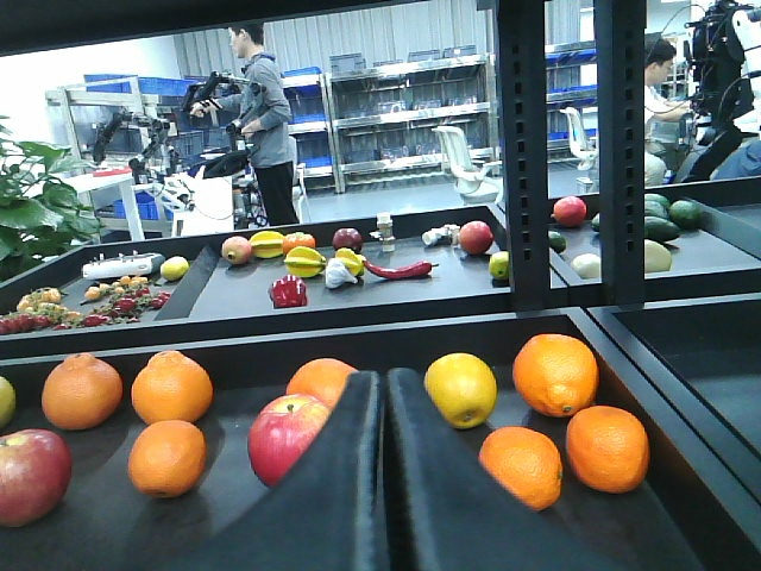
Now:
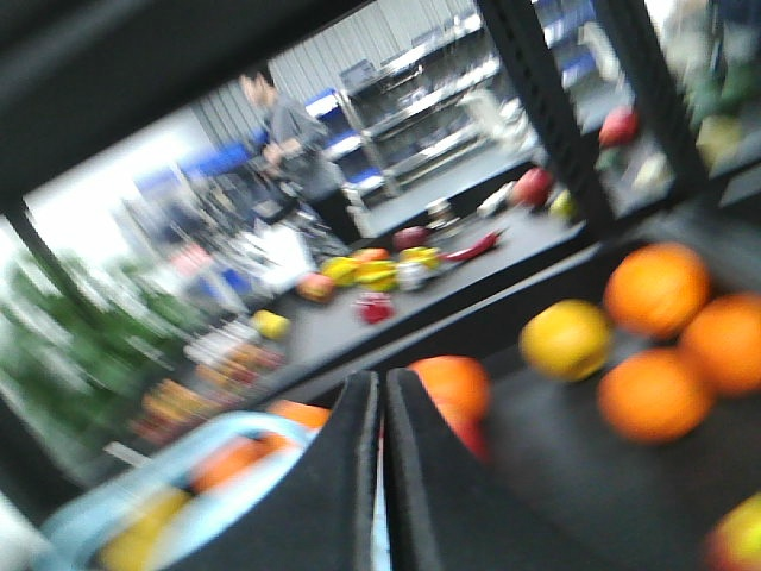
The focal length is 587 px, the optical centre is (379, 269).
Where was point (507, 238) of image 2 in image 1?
[435, 273]
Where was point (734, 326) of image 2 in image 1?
[616, 430]
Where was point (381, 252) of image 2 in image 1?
[308, 239]
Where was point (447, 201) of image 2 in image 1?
[390, 218]
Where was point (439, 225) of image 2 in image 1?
[378, 237]
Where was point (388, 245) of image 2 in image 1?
[319, 235]
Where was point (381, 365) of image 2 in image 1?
[275, 349]
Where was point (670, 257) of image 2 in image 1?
[579, 347]
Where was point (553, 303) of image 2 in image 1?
[459, 350]
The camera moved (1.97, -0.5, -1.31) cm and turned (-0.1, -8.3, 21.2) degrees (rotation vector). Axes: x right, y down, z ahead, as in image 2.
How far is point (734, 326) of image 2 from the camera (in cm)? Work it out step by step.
Match in image 1: (616, 430)
Lens distortion: small
With the camera's turn undone = (616, 430) rotated by (0.1, 8.3, -21.2) degrees = (767, 321)
Shift in x = 767 - 734 = 33 px
Pixels from centre = 767 - 379 = 388 px
Depth = (focal length · move right - pixels from centre · move ahead) / shift = (587 · 1.97 - 388 · (-1.31)) / 33 = (1156.39 - (-508.28)) / 33 = 1664.67 / 33 = 50.4 cm
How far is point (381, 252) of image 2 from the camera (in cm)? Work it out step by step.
Match in image 1: (308, 239)
Lens distortion: small
With the camera's turn undone = (308, 239) rotated by (0.1, 8.3, -21.2) degrees = (385, 250)
Shift in x = 385 - 381 = 4 px, too small to triangulate
Estimated depth ≈ 155.5 cm
